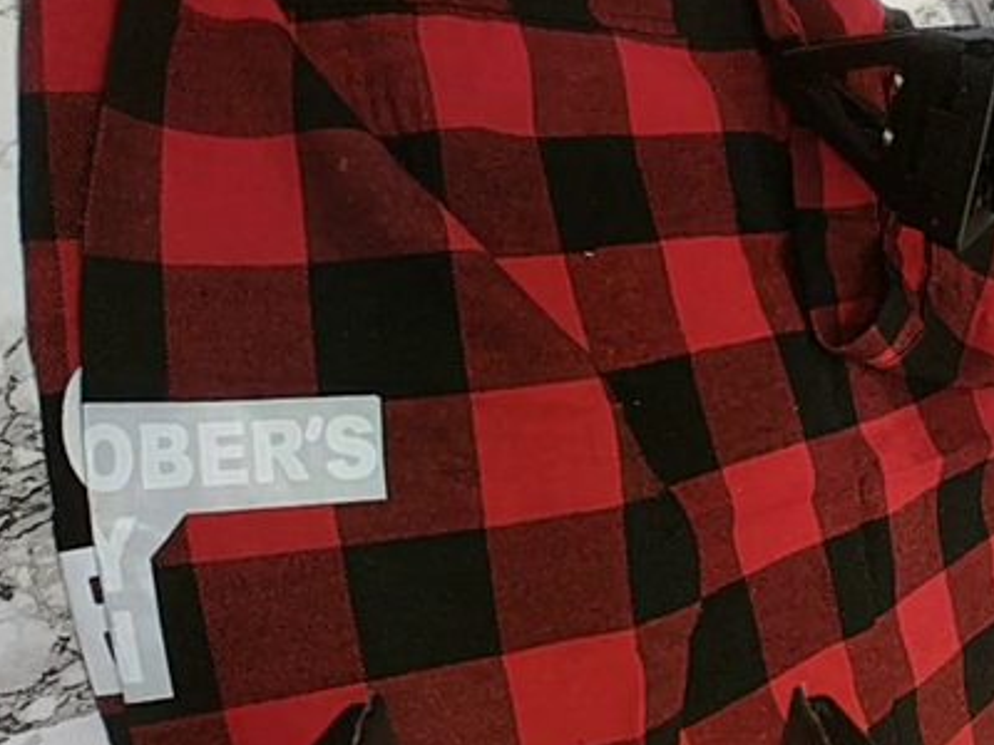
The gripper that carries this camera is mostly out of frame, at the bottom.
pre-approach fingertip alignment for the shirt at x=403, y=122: 53 millimetres to the left; 37 millimetres up
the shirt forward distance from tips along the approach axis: 175 millimetres
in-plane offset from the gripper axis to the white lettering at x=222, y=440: 88 millimetres to the left; 21 millimetres down
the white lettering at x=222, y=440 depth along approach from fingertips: 95 millimetres
